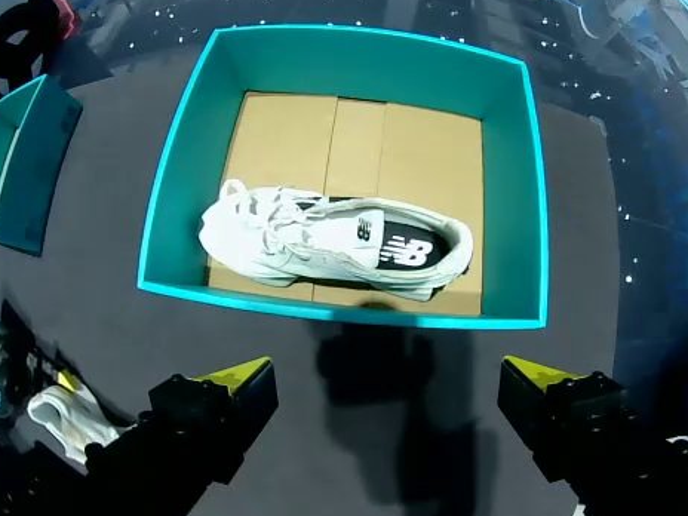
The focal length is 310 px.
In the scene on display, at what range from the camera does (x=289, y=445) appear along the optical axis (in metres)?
0.354

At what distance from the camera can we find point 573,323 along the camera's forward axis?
0.367 metres

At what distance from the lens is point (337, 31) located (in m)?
0.279

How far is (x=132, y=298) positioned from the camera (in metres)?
0.382

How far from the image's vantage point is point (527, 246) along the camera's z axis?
0.269 m

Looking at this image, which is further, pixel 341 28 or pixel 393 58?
pixel 393 58

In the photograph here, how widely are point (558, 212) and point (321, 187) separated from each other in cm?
34.9

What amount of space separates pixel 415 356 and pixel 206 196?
0.326 meters

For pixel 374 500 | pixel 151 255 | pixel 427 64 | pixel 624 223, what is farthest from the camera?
pixel 624 223

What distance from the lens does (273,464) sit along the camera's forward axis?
1.150ft

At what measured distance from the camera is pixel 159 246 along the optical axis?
0.269 meters

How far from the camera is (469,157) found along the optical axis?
39.3 cm

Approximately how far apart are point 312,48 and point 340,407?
1.419ft

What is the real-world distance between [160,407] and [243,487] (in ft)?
1.335

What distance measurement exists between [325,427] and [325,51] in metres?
0.457

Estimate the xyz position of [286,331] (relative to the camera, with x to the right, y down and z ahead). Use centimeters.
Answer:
(-7.1, 8.9, 37.4)

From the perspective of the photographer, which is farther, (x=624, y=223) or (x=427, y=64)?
(x=624, y=223)

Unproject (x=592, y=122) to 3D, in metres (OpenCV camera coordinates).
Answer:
(0.454, -0.258, 0.410)

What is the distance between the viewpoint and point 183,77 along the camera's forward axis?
1.397 feet

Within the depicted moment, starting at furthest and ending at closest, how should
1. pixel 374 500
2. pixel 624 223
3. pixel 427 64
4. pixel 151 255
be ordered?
pixel 624 223, pixel 374 500, pixel 427 64, pixel 151 255

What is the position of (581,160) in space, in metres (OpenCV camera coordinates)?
(0.395, -0.166, 0.400)

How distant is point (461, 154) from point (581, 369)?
0.378 metres
